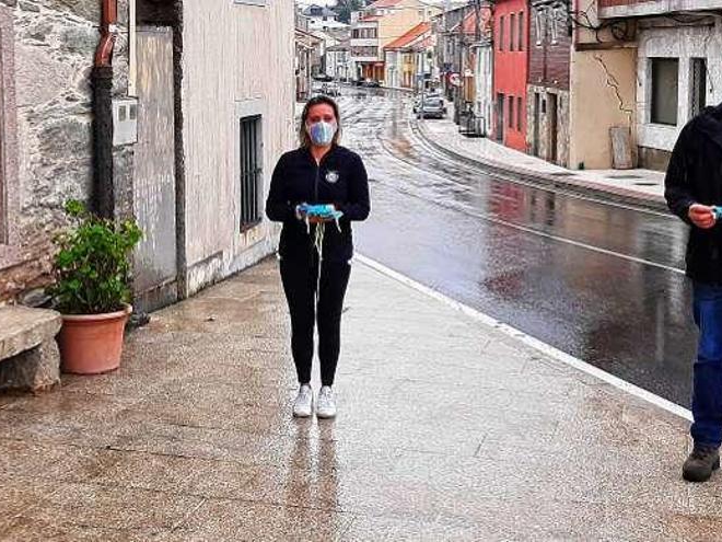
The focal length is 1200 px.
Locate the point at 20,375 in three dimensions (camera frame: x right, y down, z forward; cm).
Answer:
(-205, 62, 717)

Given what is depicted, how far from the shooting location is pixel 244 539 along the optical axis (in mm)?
5032

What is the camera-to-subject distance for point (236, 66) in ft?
40.8

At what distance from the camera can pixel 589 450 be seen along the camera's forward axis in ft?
21.3

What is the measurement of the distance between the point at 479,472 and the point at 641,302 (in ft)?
22.6

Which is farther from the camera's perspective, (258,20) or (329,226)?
(258,20)

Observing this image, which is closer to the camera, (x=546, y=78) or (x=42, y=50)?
(x=42, y=50)

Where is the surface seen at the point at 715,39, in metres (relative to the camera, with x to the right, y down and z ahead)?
(8.32, -5.41, 28.39)

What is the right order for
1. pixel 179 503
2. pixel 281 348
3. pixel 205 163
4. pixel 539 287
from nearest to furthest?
pixel 179 503 < pixel 281 348 < pixel 205 163 < pixel 539 287

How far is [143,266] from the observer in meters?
9.85

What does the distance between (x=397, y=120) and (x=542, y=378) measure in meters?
60.0

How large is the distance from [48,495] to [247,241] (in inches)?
310

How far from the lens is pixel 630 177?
31243 millimetres

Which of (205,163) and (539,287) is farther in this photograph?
(539,287)

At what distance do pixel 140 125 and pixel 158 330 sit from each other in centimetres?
168

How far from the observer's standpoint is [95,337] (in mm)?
7671

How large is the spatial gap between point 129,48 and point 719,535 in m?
5.85

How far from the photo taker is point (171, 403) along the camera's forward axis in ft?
23.5

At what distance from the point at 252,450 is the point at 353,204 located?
1.52 metres

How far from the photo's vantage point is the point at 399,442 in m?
6.55

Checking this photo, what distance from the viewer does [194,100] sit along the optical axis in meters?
11.0

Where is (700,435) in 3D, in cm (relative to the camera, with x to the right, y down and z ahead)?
(169, 82, 603)

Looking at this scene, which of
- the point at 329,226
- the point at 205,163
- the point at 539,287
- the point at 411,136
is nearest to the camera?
the point at 329,226
